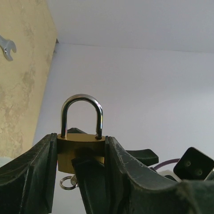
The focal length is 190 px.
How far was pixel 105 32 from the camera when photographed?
0.80m

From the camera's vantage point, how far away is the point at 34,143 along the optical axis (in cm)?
69.2

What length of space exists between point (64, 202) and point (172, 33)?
29.61 inches

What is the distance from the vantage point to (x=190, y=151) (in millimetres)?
249

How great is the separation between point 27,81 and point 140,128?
17.23 inches

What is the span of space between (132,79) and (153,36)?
7.62 inches

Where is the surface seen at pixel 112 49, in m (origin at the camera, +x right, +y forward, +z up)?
(0.025, 0.869, 0.258)

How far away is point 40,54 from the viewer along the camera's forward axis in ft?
2.18

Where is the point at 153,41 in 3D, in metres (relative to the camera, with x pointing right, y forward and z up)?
(0.193, 0.830, 0.275)

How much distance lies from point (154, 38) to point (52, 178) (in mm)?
800

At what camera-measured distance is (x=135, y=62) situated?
84.5 cm

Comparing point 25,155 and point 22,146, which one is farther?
point 22,146

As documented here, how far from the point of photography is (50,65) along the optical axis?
836mm

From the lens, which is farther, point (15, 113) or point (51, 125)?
point (51, 125)

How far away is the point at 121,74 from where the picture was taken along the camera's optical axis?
0.82 metres

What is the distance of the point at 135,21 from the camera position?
2.382 ft

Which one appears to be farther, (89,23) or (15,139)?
(89,23)

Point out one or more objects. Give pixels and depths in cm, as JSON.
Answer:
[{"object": "small brass padlock", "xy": [80, 153], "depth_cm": 13.9}]
